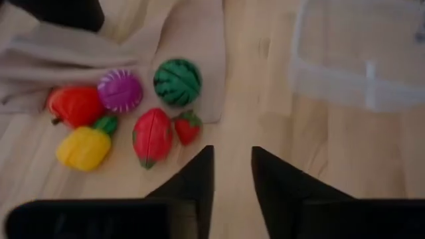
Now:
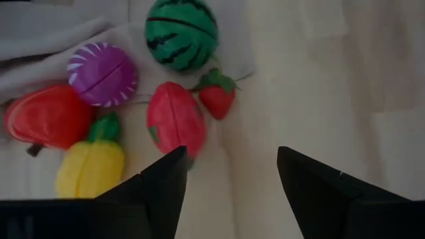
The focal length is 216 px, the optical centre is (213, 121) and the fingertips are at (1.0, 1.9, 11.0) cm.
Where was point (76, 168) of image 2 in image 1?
[76, 141]
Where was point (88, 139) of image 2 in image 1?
[92, 126]
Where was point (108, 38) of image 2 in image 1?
[132, 70]
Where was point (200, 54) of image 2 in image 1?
[183, 97]
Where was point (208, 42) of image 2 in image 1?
[190, 91]
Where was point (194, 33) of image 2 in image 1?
[182, 84]
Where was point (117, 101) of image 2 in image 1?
[121, 109]
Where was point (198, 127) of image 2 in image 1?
[164, 142]
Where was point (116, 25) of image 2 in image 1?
[141, 65]
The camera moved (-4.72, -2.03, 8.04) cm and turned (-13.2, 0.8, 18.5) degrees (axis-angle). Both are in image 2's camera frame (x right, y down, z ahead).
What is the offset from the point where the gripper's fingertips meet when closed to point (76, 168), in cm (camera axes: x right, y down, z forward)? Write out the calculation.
Same point in image 1: (76, 141)
Lens distortion: small
With the camera's turn undone = (76, 141) rotated by (13.2, -0.8, -18.5) degrees = (80, 135)
Parallax in y = 135 - 168 = -33 px
Pixels from centre = 135 - 121 = 14 px
Depth = (focal length × move down - pixels from centre × move ahead) / parallax = (216 × (-2.03) - 14 × 8.04) / (-33) = (-438.48 - 112.56) / (-33) = -551.04 / (-33) = 16.7 cm
Right of the camera ≈ -10.8 cm
Down from the camera ≈ 3.7 cm
Offset = (right, down, depth) - fingertips = (-10.8, 3.7, 16.7) - (1.0, 1.9, 11.0) = (-11.8, 1.8, 5.7) cm
Between the fingers? no
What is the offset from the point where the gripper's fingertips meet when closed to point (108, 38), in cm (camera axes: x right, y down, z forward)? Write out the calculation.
Same point in image 1: (132, 70)
Lens distortion: small
With the camera's turn undone = (132, 70) rotated by (13.2, -0.8, -18.5) degrees = (101, 46)
Parallax in y = 46 - 38 = 8 px, too small to triangulate
Estimated depth ≈ 19.6 cm
Right of the camera ≈ -9.7 cm
Down from the camera ≈ -7.6 cm
Offset = (right, down, depth) - fingertips = (-9.7, -7.6, 19.6) - (1.0, 1.9, 11.0) = (-10.7, -9.5, 8.6) cm
Between the fingers? no
